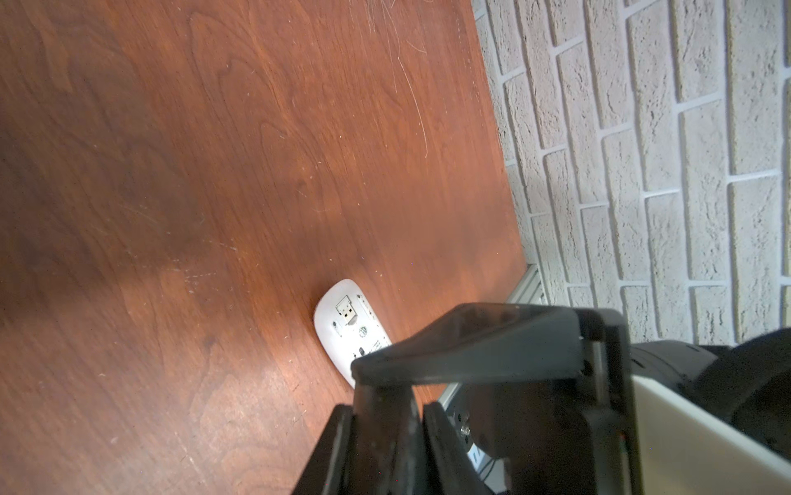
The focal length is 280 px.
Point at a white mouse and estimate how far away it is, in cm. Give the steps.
Pixel: (350, 331)
Endpoints: (324, 347), (376, 316)
Apparent span = √((376 - 324)² + (347 - 316)²) = 61 px
Real span ≈ 5.3 cm
Depth = focal length · real span / apparent span = 280 · 5.3 / 61 = 24.3 cm
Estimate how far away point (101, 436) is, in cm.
15.3
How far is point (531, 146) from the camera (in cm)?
54.9
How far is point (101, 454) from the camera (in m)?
0.15
